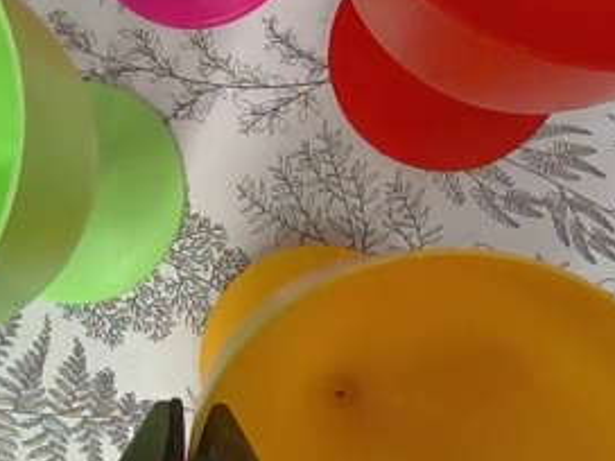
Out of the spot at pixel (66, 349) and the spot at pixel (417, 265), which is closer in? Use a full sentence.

Between the spot at pixel (66, 349) and the spot at pixel (417, 265), the one that comes first in depth is the spot at pixel (417, 265).

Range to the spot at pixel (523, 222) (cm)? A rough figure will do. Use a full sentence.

The estimated depth of the spot at pixel (523, 222) from the camera is 29 cm.

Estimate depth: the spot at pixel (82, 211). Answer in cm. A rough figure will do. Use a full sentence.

The scene depth at the spot at pixel (82, 211) is 17 cm.

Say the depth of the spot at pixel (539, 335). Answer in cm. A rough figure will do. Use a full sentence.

From where the picture was taken, the spot at pixel (539, 335) is about 15 cm away.

